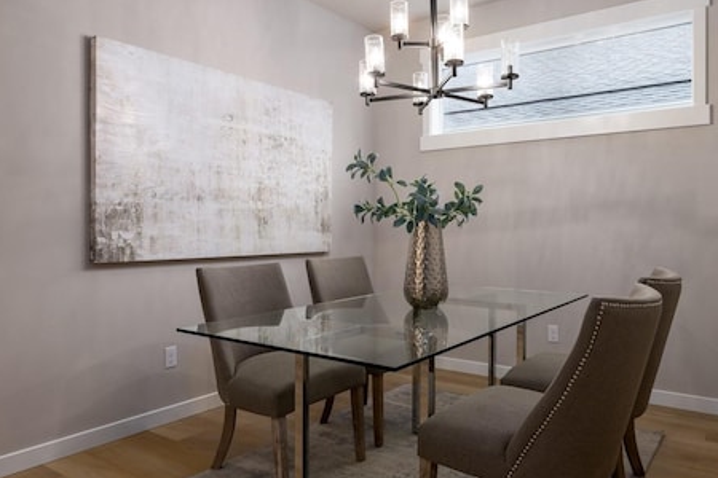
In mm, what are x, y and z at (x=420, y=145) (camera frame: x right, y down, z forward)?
(487, -736, 4331)

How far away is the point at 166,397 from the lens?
3132mm

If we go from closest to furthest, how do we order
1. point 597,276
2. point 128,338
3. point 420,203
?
point 420,203 < point 128,338 < point 597,276

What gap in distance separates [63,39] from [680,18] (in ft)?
11.4

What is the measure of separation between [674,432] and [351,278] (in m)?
1.91

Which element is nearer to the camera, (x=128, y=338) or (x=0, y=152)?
(x=0, y=152)

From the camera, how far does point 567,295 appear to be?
2878 millimetres

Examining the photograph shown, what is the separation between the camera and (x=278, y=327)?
2036 mm

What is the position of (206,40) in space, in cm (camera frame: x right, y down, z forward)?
(-90, -118, 330)

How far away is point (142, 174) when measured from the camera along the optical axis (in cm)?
294

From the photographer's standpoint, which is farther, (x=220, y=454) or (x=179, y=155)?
(x=179, y=155)

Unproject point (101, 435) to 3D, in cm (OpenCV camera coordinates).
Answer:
(-129, 99, 281)

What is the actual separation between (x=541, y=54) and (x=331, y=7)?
158cm

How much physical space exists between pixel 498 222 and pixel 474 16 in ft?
5.06

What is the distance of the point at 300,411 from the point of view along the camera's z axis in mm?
1777

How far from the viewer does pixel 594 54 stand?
3663 millimetres

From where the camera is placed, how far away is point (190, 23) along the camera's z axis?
10.5ft

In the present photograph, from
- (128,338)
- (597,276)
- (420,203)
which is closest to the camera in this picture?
(420,203)

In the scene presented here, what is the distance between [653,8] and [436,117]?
1.61m

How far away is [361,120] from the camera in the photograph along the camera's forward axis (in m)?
4.48

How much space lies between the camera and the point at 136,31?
295 cm

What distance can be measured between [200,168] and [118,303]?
0.87m

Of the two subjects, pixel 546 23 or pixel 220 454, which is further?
pixel 546 23
